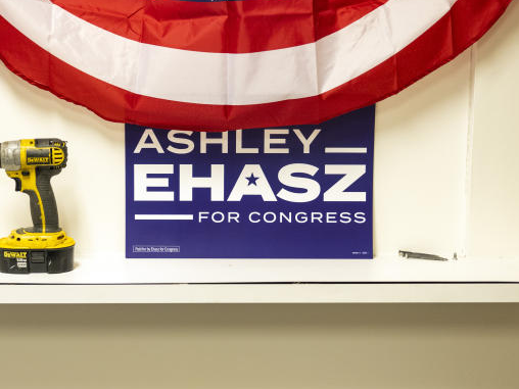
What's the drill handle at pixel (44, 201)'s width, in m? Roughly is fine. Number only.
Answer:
0.05
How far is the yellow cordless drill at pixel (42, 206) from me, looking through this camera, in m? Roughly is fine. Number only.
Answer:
1.46
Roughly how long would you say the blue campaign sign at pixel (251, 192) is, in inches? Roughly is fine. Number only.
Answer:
18
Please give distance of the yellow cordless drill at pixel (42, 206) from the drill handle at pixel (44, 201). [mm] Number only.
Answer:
10
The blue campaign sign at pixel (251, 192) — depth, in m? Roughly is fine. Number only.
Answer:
1.55
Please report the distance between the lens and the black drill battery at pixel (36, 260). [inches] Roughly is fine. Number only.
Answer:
57
